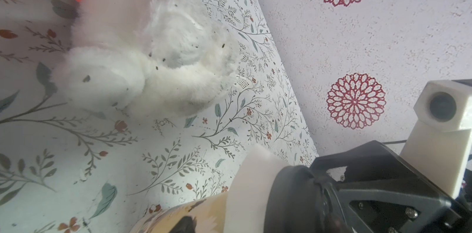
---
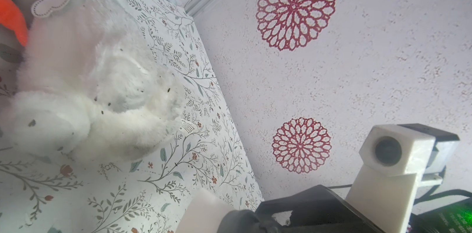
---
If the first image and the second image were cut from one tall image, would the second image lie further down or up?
Up.
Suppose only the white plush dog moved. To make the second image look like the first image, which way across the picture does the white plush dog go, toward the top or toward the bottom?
Toward the top.
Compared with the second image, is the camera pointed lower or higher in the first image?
Lower.
